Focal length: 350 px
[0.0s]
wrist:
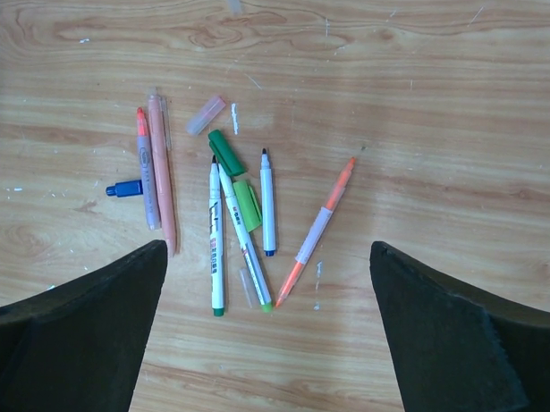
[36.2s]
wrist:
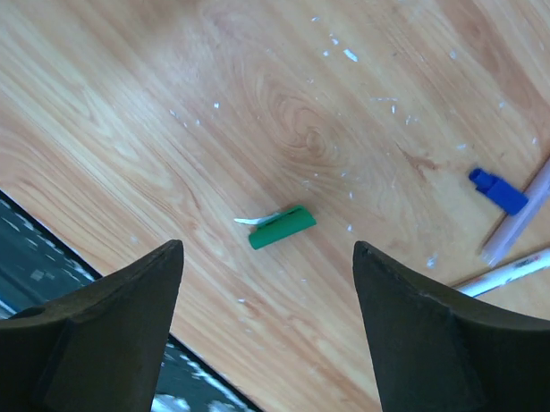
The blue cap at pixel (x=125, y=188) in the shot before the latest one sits 29.5 centimetres from the camera.
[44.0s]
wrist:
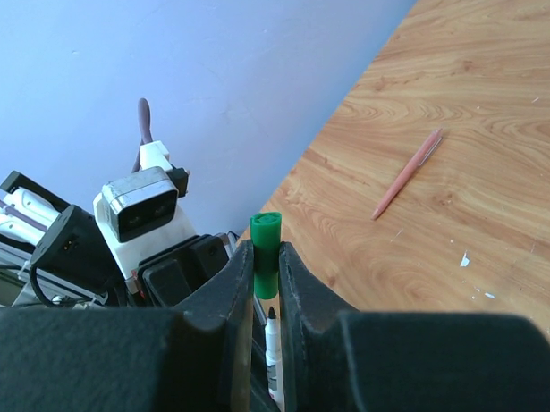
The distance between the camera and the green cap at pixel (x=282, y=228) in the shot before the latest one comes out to 21.0 centimetres.
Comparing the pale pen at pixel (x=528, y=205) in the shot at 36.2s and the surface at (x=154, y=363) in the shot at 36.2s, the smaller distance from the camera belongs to the surface at (x=154, y=363) in the shot at 36.2s.
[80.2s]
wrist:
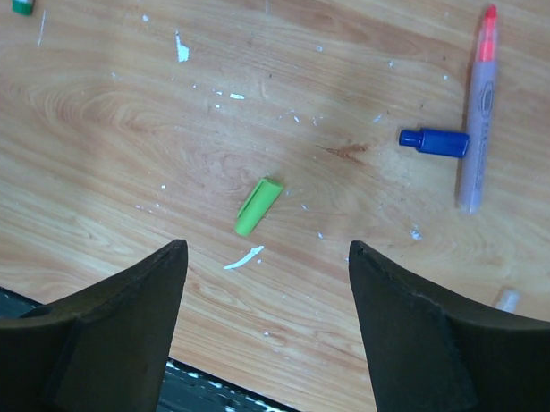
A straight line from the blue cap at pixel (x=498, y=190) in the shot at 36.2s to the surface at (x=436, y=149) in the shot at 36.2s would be 4.1 centimetres long.
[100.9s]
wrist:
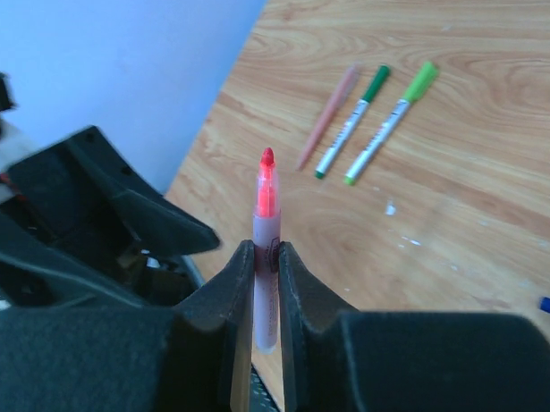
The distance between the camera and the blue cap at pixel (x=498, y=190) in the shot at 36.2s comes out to 19.6 centimetres.
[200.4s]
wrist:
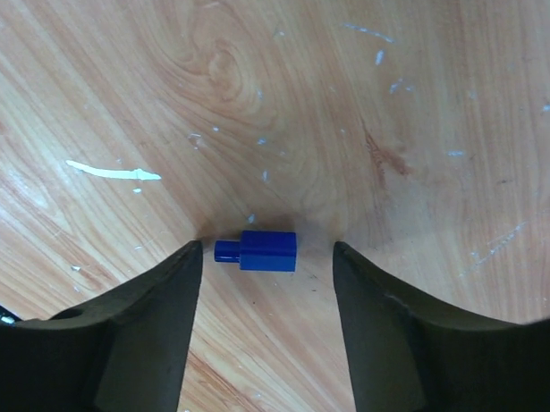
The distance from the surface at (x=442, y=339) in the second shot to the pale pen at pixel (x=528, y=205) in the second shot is 17.0 centimetres.
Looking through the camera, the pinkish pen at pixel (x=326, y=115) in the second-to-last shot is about 41.7 centimetres away.
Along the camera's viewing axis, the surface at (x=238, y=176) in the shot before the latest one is 53.8 centimetres out.
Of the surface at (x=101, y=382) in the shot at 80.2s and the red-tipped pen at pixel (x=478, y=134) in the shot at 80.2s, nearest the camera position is the surface at (x=101, y=382) in the shot at 80.2s.
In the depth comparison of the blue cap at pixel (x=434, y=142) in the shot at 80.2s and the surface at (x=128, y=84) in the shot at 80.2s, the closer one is the blue cap at pixel (x=434, y=142) in the shot at 80.2s.
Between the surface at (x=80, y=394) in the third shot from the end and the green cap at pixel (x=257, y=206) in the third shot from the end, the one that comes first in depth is the surface at (x=80, y=394) in the third shot from the end.
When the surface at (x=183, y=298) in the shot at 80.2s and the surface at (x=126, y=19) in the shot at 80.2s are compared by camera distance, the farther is the surface at (x=183, y=298) in the shot at 80.2s.
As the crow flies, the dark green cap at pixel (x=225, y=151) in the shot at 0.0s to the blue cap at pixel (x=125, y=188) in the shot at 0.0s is 9.4 centimetres.
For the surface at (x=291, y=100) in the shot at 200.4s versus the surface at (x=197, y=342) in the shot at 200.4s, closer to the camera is the surface at (x=291, y=100) in the shot at 200.4s.
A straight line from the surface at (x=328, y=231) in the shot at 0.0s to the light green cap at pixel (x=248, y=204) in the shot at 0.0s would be 6.9 centimetres long.
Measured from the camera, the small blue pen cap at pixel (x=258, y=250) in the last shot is 14.0 centimetres away.
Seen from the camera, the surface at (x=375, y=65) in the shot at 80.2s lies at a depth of 18.9 centimetres.
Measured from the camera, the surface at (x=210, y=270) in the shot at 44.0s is 24.0 centimetres away.
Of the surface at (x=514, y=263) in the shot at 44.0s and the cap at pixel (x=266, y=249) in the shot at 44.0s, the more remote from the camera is the surface at (x=514, y=263) in the shot at 44.0s.
